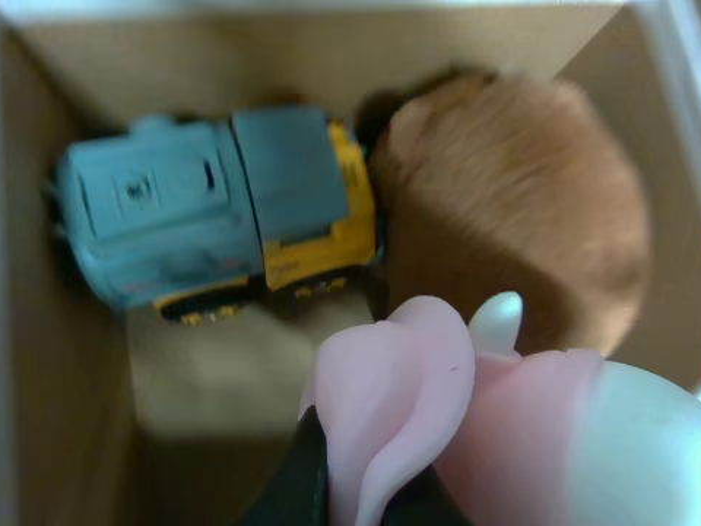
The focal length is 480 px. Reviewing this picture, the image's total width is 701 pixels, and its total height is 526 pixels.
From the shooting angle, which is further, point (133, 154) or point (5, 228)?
point (133, 154)

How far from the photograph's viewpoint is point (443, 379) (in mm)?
72

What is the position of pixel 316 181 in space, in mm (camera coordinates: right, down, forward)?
(-10, -24, 140)

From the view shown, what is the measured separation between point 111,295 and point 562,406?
11.7 centimetres

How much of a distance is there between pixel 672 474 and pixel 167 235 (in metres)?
0.12

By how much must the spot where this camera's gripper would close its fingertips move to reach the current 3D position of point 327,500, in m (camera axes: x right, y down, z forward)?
(-0.002, 0.001, -0.026)

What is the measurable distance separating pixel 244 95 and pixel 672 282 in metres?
0.15

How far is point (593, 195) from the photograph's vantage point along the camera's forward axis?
0.13 m

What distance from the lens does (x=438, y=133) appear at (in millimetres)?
140

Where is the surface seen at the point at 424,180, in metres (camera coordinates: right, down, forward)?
(0.022, -0.024, 0.141)

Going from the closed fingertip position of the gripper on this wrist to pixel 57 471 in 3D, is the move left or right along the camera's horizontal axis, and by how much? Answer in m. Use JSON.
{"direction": "left", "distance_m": 0.071}

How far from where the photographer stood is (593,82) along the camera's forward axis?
0.17 m

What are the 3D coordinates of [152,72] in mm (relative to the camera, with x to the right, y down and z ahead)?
(-61, -58, 144)

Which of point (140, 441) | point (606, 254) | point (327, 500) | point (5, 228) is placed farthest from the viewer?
point (140, 441)

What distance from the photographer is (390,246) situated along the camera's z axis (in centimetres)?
15.3

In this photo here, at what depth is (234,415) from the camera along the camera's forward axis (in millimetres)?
185

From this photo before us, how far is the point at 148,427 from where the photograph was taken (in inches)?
7.03

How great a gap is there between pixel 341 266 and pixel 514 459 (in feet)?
0.29

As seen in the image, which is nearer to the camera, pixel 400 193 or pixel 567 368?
pixel 567 368

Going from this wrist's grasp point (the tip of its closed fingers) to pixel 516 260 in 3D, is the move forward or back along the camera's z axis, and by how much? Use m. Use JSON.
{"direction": "forward", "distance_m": 0.035}

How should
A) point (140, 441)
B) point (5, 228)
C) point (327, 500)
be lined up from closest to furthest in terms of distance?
point (327, 500) < point (5, 228) < point (140, 441)

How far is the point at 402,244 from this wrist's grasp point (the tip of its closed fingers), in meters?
0.07

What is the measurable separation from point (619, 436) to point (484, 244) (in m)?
0.07

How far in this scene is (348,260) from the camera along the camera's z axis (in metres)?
0.15

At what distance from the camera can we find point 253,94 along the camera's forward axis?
0.16 metres

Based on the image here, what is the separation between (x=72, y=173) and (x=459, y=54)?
0.12 m
